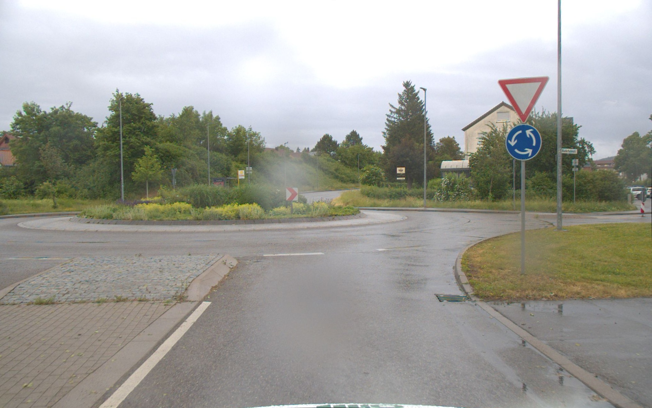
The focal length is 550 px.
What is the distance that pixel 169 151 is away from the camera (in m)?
62.7

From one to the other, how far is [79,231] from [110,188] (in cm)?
3953

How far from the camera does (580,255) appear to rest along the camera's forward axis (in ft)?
38.4

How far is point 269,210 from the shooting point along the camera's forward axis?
23.1 metres

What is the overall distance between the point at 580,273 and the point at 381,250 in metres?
5.06

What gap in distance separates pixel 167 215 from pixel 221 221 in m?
2.71

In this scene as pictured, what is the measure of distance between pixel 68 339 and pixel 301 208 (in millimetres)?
18225

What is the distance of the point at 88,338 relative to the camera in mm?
5804

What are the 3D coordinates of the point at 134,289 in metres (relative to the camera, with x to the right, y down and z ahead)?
(-2.89, 1.24, 8.04)

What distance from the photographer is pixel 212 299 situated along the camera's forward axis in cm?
791

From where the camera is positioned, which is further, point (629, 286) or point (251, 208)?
point (251, 208)

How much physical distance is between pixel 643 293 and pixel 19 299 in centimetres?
915

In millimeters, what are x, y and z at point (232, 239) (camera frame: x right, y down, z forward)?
(-2834, 1066, 15726)

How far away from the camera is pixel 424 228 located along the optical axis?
763 inches

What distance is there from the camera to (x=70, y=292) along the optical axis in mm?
8078

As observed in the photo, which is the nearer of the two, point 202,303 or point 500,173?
point 202,303

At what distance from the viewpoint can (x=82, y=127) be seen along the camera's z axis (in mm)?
65060

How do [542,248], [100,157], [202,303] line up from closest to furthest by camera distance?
[202,303] < [542,248] < [100,157]

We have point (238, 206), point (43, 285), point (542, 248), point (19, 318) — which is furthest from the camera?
point (238, 206)

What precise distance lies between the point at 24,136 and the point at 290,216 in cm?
5439

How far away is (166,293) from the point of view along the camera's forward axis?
802 cm

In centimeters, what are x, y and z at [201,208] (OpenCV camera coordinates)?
(-569, 35, 2414)
